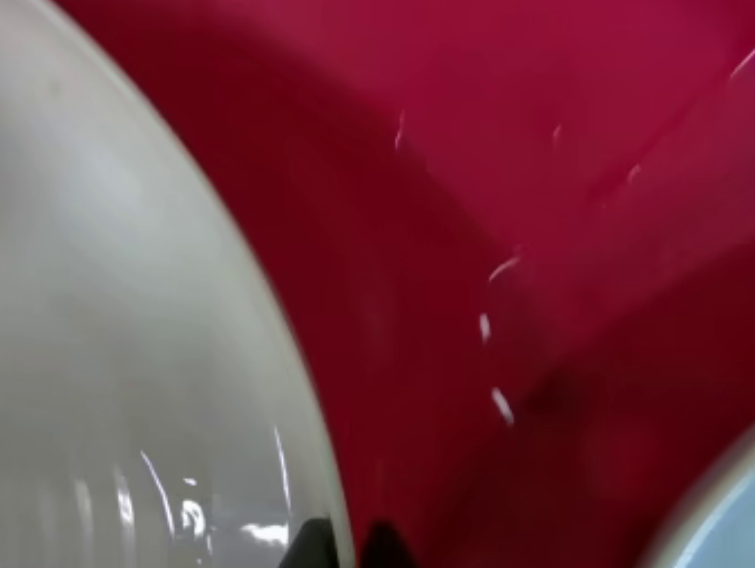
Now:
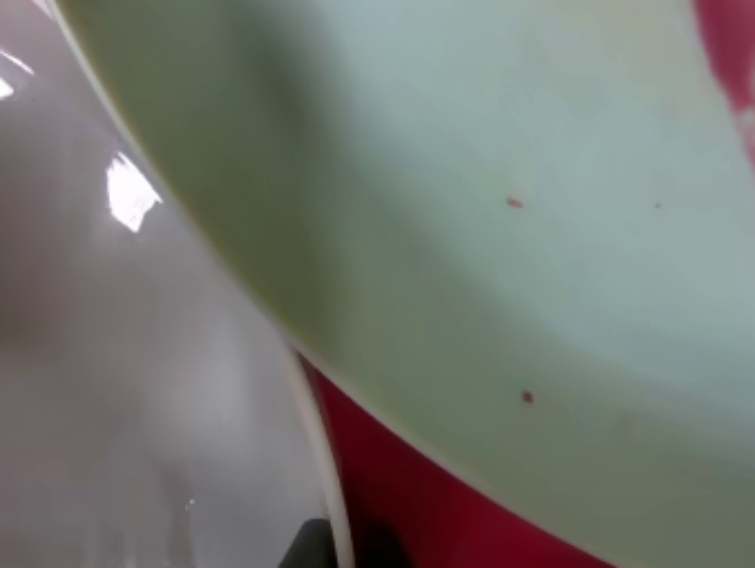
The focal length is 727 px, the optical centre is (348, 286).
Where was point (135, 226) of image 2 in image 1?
out of view
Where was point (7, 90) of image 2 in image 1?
out of view
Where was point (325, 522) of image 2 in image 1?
on the gripper
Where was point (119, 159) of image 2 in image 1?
out of view
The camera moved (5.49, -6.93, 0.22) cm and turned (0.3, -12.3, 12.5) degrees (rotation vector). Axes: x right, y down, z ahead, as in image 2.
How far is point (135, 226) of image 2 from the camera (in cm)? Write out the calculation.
Match in image 1: out of view, so can't triangulate
Depth by eye ≈ 9.3 cm
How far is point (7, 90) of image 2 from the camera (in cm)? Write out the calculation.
Match in image 1: out of view, so can't triangulate
Depth by eye ≈ 9.4 cm
